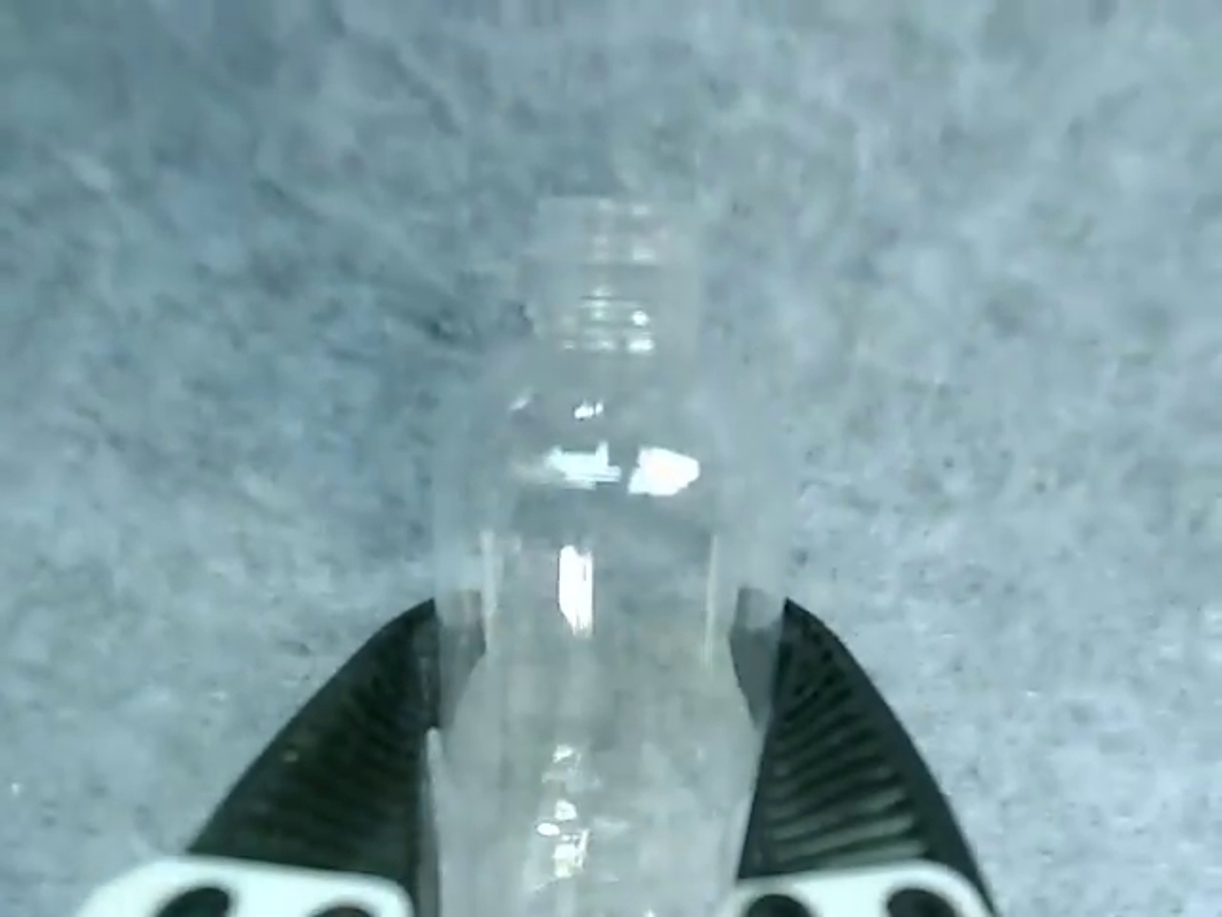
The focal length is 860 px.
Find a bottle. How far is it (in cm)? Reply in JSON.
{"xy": [613, 501], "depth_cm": 11.8}
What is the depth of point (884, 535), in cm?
13.3
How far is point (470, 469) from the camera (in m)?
0.123
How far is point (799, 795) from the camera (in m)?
0.090
